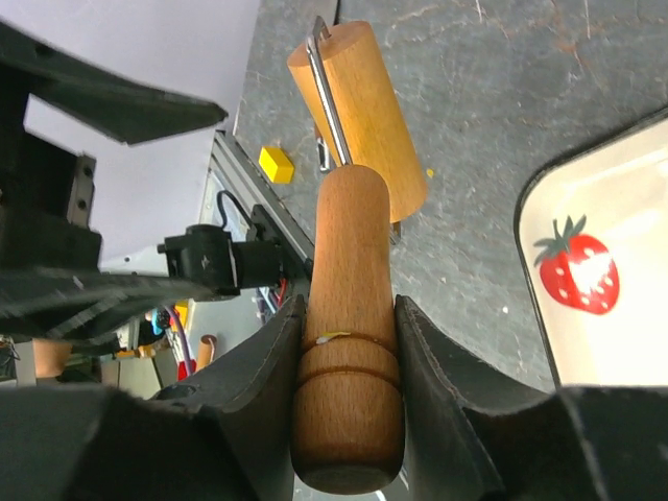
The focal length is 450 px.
Prompt: Guess how far the spot at (x=217, y=281) is from the lens.
Response: 0.517 meters

Prompt: If I'm looking through this camera, how far away is the spot at (x=73, y=340)?
Response: 0.224 meters

Prompt: In this picture, how far from the camera is the spot at (x=373, y=406)?
Response: 0.104 meters

